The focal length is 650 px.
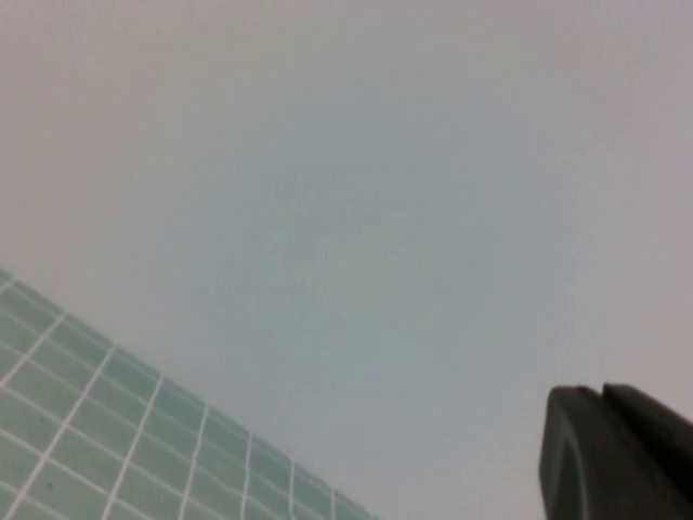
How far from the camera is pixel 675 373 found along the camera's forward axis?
0.621 metres

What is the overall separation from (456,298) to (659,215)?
0.621ft

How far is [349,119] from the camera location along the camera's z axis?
0.530 m

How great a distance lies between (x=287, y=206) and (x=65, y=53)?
20.1 cm

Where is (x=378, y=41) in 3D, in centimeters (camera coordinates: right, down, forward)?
(2.8, -17.7, 51.1)

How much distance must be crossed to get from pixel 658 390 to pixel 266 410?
0.370m

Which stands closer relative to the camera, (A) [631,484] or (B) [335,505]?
(A) [631,484]

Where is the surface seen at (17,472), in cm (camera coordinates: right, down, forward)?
(-18.6, 11.7, 37.8)

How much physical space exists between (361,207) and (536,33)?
0.635ft

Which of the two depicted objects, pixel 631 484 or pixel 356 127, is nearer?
pixel 631 484

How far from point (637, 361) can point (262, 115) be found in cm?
40.8

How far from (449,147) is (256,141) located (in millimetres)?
160

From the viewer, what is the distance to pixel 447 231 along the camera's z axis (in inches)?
22.31

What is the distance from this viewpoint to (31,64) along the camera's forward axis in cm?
49.0

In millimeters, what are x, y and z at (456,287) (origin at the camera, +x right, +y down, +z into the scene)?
(102, 17, 582)

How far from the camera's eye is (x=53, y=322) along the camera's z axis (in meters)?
0.546

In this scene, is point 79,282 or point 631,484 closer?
point 631,484

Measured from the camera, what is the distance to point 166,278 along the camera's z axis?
561 millimetres

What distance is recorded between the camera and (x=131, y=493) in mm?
427

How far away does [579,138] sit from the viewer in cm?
54.7

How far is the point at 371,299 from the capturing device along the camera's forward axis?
58.1 cm
